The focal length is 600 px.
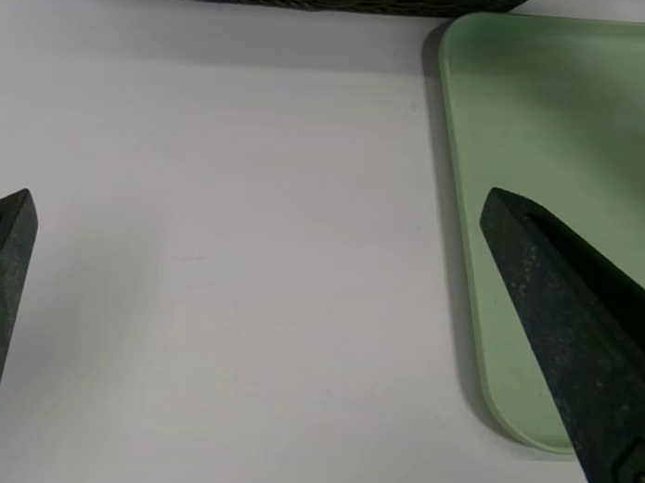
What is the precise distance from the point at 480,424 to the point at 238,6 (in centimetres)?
29.0

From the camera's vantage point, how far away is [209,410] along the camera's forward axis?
0.298m

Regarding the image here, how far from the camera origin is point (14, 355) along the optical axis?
284 mm

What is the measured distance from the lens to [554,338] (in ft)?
0.347

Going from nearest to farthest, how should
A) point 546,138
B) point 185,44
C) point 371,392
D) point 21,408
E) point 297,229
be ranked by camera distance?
point 21,408, point 371,392, point 297,229, point 185,44, point 546,138

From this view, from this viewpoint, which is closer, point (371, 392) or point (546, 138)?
point (371, 392)

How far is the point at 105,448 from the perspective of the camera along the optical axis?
0.919ft

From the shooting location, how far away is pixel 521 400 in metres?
0.333

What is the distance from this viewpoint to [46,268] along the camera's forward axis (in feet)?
0.996

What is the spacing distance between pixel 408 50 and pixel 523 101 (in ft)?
0.258

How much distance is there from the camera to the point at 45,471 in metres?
0.270

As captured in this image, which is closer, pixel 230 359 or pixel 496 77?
pixel 230 359

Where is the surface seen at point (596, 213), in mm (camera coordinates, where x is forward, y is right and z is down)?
(385, 157, -17)

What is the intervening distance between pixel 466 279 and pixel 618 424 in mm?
268

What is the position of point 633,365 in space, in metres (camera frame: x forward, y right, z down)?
(0.087, 0.039, 0.016)

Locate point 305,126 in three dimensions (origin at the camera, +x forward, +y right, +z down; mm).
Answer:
(369, -11, -70)

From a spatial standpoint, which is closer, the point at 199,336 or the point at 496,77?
the point at 199,336

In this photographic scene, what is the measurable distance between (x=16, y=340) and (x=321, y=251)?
17.1 centimetres

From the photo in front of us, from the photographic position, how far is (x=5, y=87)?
33.6 cm

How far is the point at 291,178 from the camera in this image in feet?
1.162

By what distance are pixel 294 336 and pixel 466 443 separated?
10.0cm

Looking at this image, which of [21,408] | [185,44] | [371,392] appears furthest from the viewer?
[185,44]

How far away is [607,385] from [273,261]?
9.87 inches
